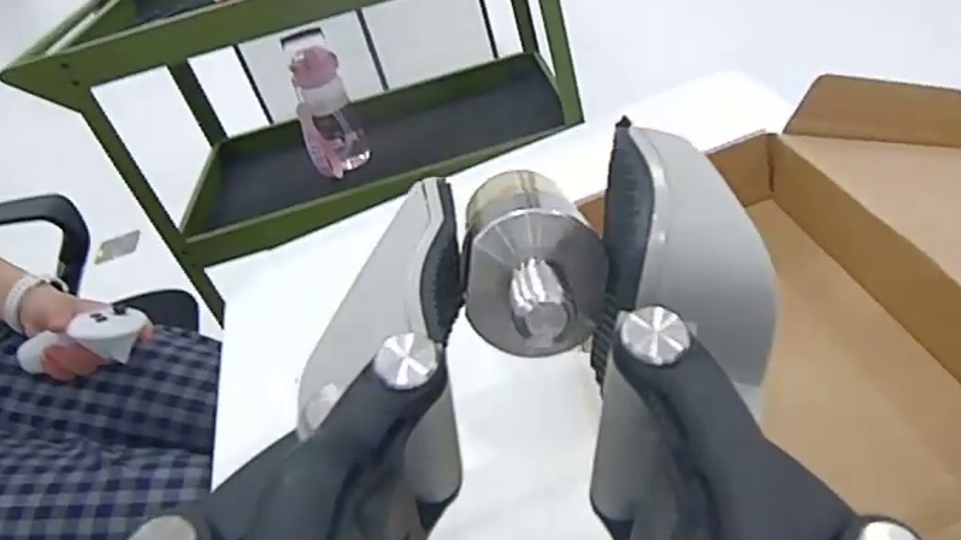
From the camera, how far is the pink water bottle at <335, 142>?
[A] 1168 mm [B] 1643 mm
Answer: [A]
